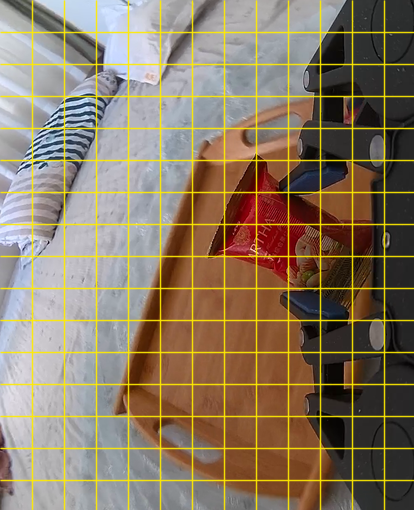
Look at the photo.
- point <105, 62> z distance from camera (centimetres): 125.1
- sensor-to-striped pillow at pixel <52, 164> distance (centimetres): 105.1
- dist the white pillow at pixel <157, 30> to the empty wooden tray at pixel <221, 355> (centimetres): 98.5
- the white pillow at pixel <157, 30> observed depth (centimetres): 80.6
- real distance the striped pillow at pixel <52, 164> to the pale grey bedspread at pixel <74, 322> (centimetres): 76.2
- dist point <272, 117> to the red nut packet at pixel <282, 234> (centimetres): 22.5
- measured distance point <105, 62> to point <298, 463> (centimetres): 162.1
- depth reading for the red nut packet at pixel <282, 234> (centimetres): 15.0
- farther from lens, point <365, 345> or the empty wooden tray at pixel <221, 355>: empty wooden tray at pixel <221, 355>
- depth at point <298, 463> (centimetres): 18.3
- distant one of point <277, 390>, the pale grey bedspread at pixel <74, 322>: pale grey bedspread at pixel <74, 322>
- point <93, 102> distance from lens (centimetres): 118.4
